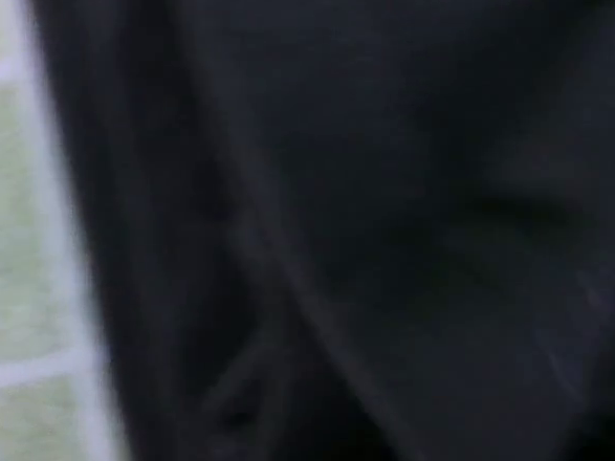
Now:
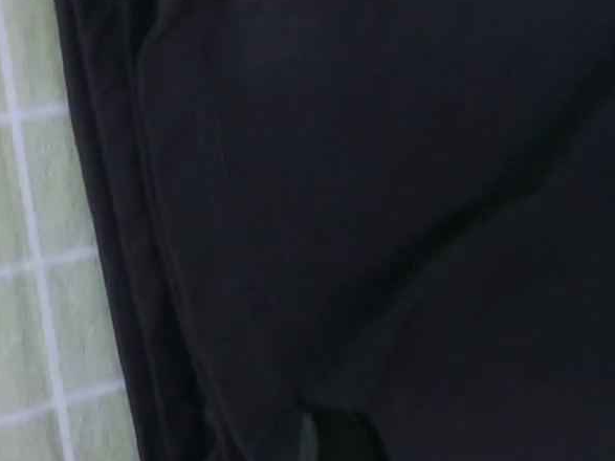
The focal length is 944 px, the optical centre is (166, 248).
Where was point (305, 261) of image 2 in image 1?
out of view
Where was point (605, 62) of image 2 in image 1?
out of view
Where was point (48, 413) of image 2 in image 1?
out of view
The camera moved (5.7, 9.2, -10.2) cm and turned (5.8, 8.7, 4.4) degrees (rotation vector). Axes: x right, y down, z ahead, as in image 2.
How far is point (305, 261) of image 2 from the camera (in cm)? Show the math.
Match in image 1: out of view, so can't triangulate
Depth ≈ 29.0 cm
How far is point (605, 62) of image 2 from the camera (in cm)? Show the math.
Match in image 1: out of view, so can't triangulate
Depth ≈ 32.1 cm
